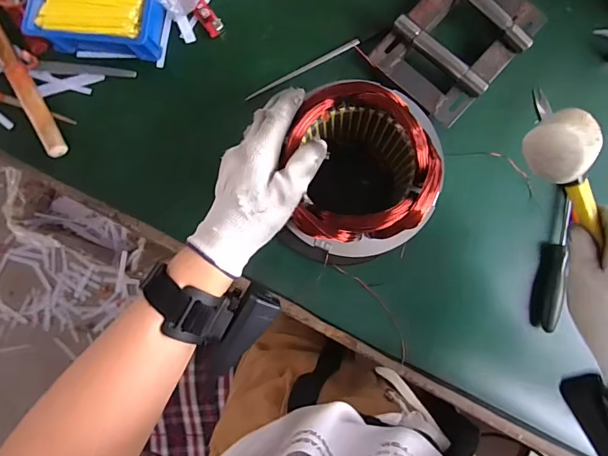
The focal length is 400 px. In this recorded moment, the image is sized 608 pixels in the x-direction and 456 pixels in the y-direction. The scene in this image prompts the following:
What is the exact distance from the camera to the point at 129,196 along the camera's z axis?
53.1 centimetres

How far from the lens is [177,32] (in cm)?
52.4

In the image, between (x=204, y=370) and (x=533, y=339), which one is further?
(x=204, y=370)

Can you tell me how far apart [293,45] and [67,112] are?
306mm

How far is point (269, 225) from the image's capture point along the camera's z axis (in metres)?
0.30

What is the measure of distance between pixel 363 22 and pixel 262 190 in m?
0.36

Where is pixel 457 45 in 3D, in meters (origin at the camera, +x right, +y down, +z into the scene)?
(0.200, -0.238, 0.485)

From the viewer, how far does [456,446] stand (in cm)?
39.6

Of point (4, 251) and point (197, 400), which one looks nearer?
point (197, 400)

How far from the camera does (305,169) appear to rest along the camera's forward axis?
0.30 m

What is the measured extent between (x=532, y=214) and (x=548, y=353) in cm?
16.3

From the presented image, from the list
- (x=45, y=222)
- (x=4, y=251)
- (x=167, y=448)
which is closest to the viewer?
(x=167, y=448)

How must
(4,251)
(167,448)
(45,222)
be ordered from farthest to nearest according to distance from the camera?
(4,251)
(45,222)
(167,448)

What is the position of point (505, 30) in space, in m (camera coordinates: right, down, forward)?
(0.245, -0.239, 0.446)

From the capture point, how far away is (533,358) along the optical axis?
473 mm

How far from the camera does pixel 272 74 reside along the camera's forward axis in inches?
21.06

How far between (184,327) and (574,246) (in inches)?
12.04

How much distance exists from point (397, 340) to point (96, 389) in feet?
1.06

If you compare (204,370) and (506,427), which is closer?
(506,427)

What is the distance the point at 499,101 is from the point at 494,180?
4.08 inches

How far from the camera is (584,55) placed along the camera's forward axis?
0.50 m

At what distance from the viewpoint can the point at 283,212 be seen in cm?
30.3

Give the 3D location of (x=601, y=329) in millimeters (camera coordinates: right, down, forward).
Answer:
(219, 74, 286)
